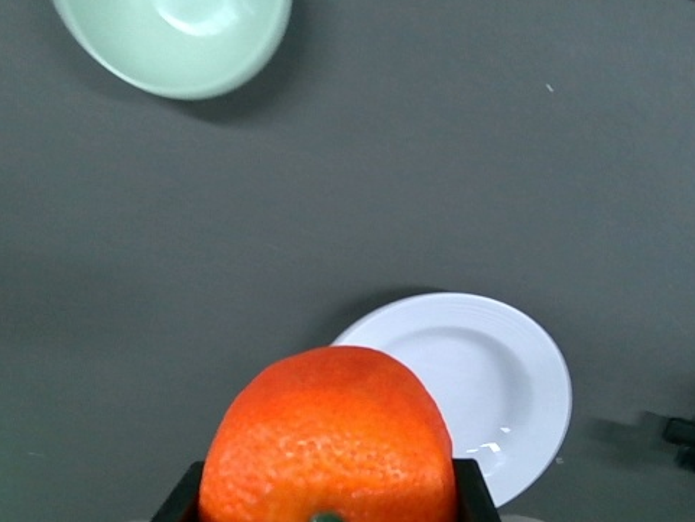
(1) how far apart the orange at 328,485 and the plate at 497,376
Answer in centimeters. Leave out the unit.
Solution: 37.6
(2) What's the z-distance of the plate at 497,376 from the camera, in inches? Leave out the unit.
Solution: 18.3
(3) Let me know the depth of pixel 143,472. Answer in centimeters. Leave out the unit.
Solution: 49.2
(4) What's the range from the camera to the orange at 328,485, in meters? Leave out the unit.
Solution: 0.117
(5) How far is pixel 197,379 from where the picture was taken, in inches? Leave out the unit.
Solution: 18.5
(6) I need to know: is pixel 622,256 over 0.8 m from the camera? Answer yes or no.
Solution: No
